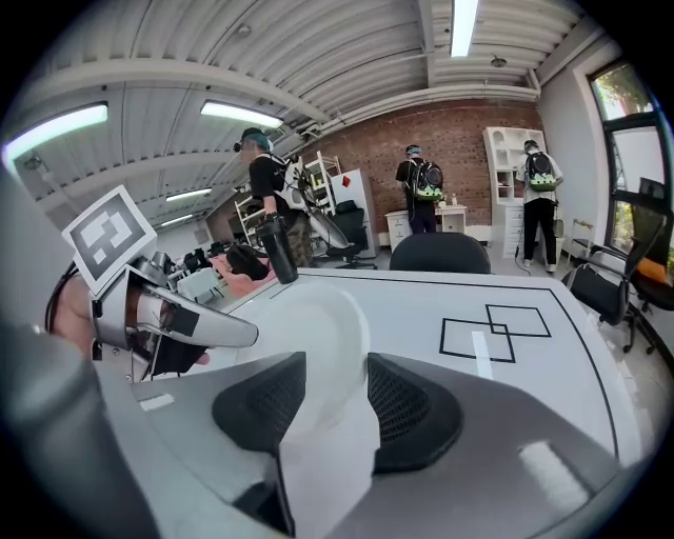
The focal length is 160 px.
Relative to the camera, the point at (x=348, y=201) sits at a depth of 2.4 m.
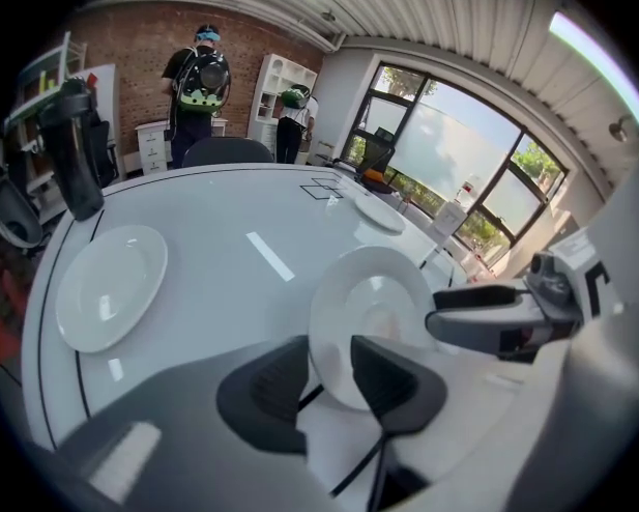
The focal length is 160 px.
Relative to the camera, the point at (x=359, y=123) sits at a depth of 2.5 m.
